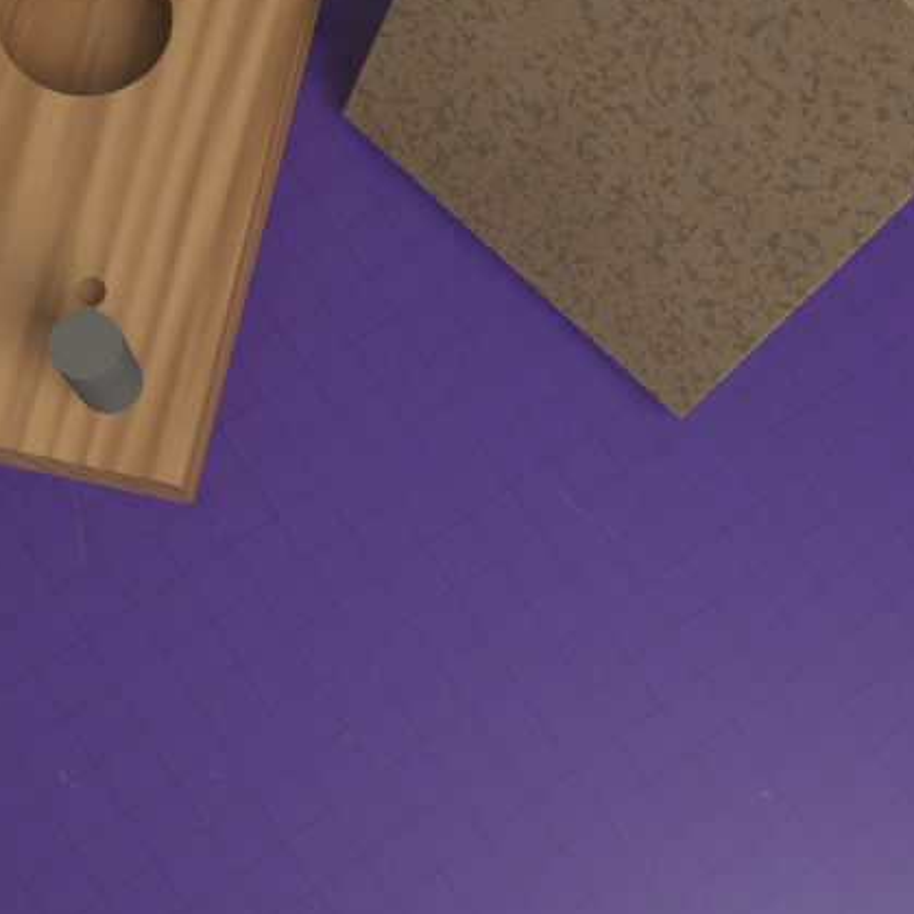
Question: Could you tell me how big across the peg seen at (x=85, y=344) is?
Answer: 1.2 cm.

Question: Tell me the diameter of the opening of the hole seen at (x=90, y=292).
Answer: 0.6 cm.

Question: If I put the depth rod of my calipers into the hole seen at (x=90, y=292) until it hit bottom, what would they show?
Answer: 0.3 cm.

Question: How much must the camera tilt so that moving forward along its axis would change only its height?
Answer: 11°.

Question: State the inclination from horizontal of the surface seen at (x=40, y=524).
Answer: 0°.

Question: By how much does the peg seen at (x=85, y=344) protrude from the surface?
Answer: 3.0 cm.

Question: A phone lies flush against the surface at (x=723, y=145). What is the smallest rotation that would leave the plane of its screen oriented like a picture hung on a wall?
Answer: 22°.

